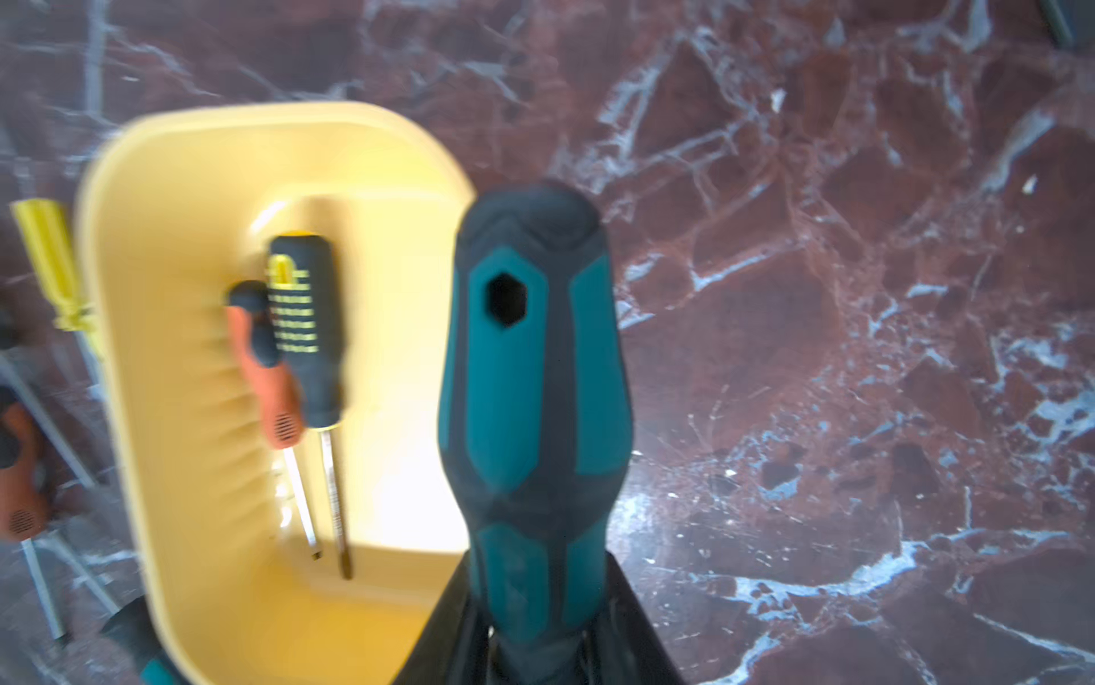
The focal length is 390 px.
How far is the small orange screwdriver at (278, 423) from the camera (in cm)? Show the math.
Real size ~ 15.7 cm
Edges: (239, 282), (317, 558)
Apparent size = sqrt((317 - 239)**2 + (558 - 282)**2) = 287 px
Distance from the camera = focal length * real size / apparent size = 390 * 15.7 / 287 = 21.3 cm
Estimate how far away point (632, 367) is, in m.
0.19
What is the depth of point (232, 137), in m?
0.14
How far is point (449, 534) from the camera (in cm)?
22.0
